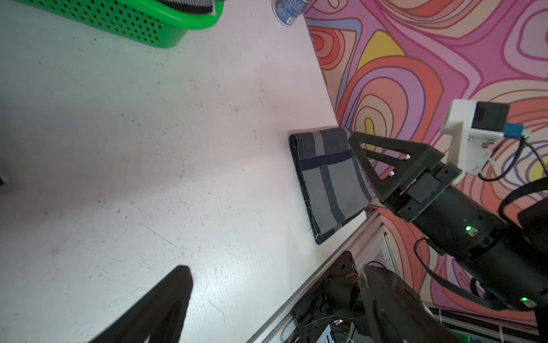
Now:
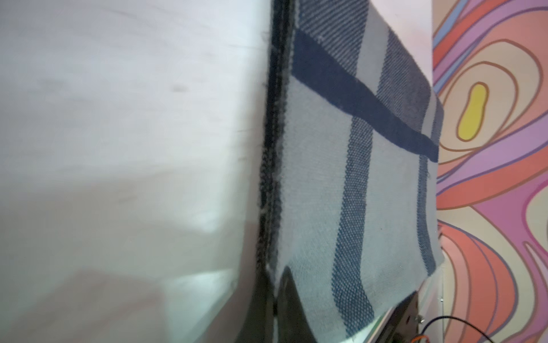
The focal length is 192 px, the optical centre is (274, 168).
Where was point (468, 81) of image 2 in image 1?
[362, 117]
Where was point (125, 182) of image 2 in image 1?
[201, 221]
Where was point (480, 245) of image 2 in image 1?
hidden
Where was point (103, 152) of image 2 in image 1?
[195, 215]
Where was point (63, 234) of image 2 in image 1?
[192, 235]
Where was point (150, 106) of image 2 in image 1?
[203, 201]
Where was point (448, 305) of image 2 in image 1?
[399, 263]
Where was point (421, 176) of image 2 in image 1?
[328, 186]
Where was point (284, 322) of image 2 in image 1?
on the gripper
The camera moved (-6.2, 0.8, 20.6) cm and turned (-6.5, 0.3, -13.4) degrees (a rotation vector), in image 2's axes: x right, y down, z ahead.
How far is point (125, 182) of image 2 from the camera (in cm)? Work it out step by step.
Match in image 1: (201, 221)
Lens distortion: small
Corrected for the turn = (201, 221) rotated by (6.5, -0.3, 13.4) degrees = (194, 180)
Parallax in x = 194 - 125 = 69 px
Pixels from centre = 194 - 274 = -80 px
Depth = (focal length * move right - pixels from centre * move ahead) / parallax = (192 * (-6.2) - (-80) * 20.6) / 69 = (-1190.4 - (-1648)) / 69 = 457.6 / 69 = 6.6 cm
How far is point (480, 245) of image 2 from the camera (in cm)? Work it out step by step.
Match in image 1: hidden, so can't triangulate
Depth ~ 36.2 cm
